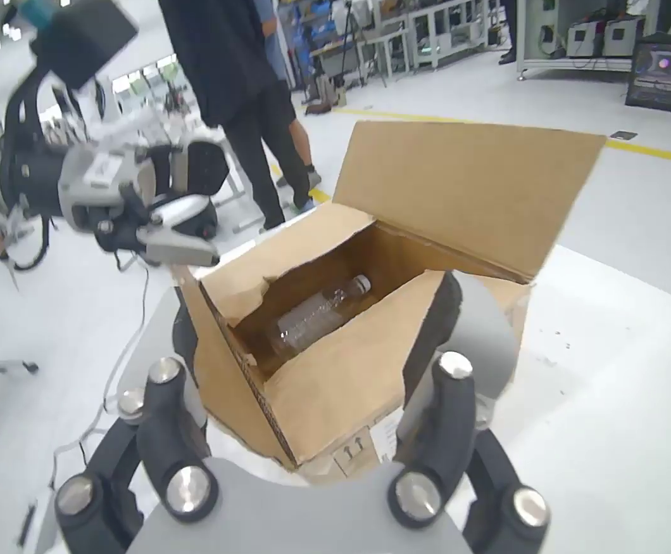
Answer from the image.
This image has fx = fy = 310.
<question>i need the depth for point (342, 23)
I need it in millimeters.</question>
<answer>3983</answer>
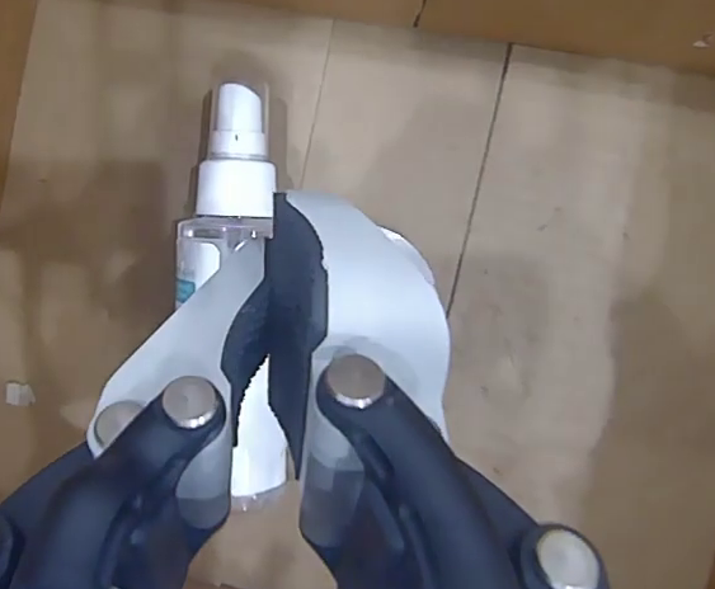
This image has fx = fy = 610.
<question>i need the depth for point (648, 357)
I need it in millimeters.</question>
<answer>231</answer>
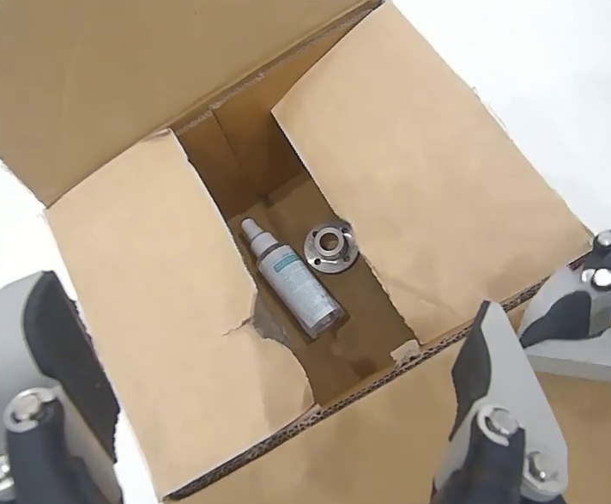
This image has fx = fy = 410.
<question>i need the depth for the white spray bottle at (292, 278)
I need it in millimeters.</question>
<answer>371</answer>
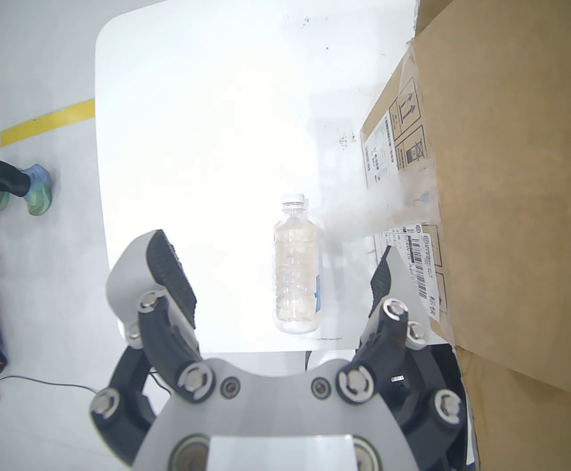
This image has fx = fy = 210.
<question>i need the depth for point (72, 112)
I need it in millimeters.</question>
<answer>1019</answer>
